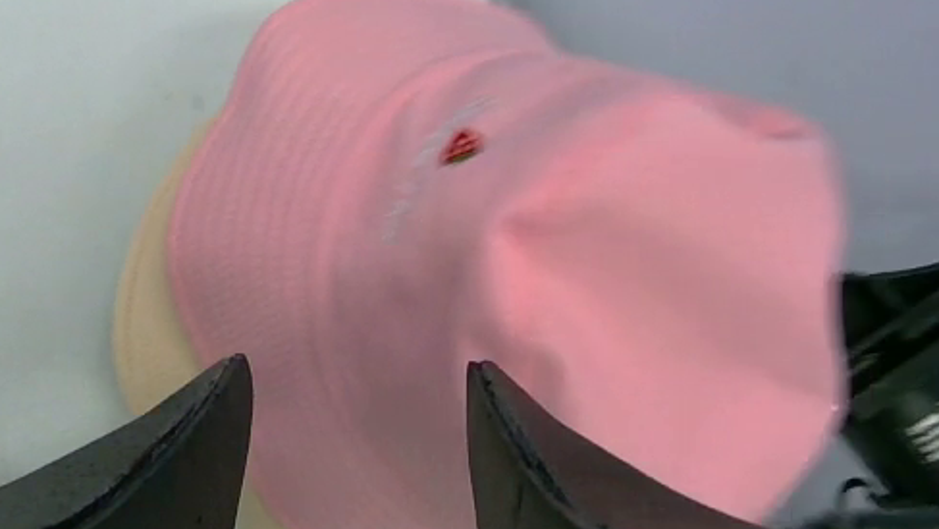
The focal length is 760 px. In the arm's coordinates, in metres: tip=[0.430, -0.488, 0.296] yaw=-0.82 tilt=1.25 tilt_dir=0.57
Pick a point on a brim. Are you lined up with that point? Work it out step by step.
Brim: at (153, 329)
Where the gripper would land if lowered vertically: (121, 466)
Gap right in the picture ≈ -0.012 m, ignoring height (the point only appears right of the landing spot because of the viewpoint)
Gap up in the picture ≈ 0.043 m
Picture right, in the arm's axes = (cos(yaw), sin(yaw)) = (cos(-0.82), sin(-0.82)) = (0.682, -0.731)
Picture up, in the arm's axes = (-sin(yaw), cos(yaw)) = (0.731, 0.682)
Move = gap right × picture right + gap up × picture up = -0.012 × (0.682, -0.731) + 0.043 × (0.731, 0.682) = (0.023, 0.038) m
New position = tip + move = (0.430, -0.488) + (0.023, 0.038) = (0.453, -0.450) m
Distance to move = √(0.023² + 0.038²) = 0.044 m
Lined up (within 0.02 m)? 0.044 ≥ 0.02, so no
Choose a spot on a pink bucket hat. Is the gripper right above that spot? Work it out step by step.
Pink bucket hat: at (423, 194)
Where the gripper would land if lowered vertically: (121, 466)
Gap right in the picture ≈ 0.033 m
Gap up in the picture ≈ 0.059 m
Picture right, in the arm's axes = (cos(yaw), sin(yaw)) = (cos(-0.82), sin(-0.82)) = (0.682, -0.731)
Picture up, in the arm's axes = (-sin(yaw), cos(yaw)) = (0.731, 0.682)
Move = gap right × picture right + gap up × picture up = 0.033 × (0.682, -0.731) + 0.059 × (0.731, 0.682) = (0.066, 0.016) m
New position = tip + move = (0.430, -0.488) + (0.066, 0.016) = (0.496, -0.472) m
Distance to move = √(0.066² + 0.016²) = 0.068 m
Lined up (within 0.02 m)? 0.068 ≥ 0.02, so no
